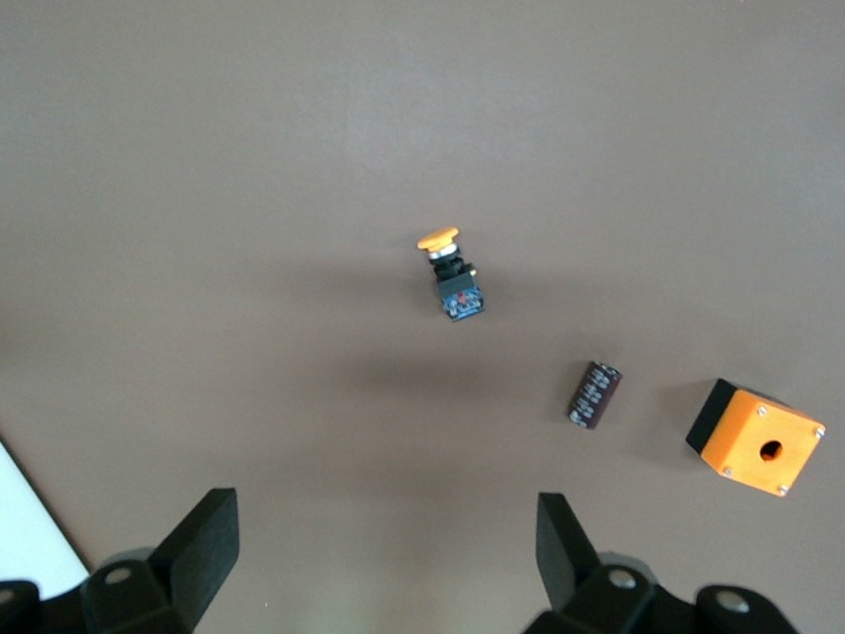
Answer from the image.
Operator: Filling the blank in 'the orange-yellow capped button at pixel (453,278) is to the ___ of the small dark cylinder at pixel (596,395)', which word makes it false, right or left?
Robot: right
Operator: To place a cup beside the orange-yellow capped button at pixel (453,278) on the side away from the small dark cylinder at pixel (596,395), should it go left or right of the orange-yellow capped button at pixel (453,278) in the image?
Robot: left
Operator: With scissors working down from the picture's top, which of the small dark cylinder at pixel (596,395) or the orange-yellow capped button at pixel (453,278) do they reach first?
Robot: the orange-yellow capped button
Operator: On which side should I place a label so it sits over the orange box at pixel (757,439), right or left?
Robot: right
